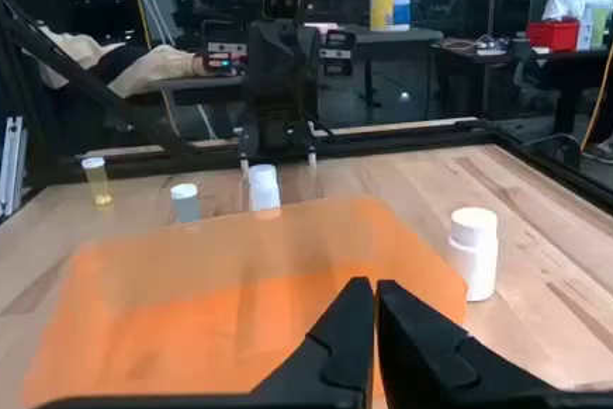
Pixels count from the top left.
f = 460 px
Is the width of the bottle at (475, 222) above 20 millimetres?
(A) Yes
(B) No
Answer: A
Okay, and how long is the bottle at (475, 222)?
(A) 77 millimetres
(B) 39 millimetres
Answer: A
Looking at this photo, what's the depth of the bottle at (475, 222)?
(A) 248 millimetres
(B) 355 millimetres
(C) 121 millimetres
(D) 174 millimetres
Answer: B
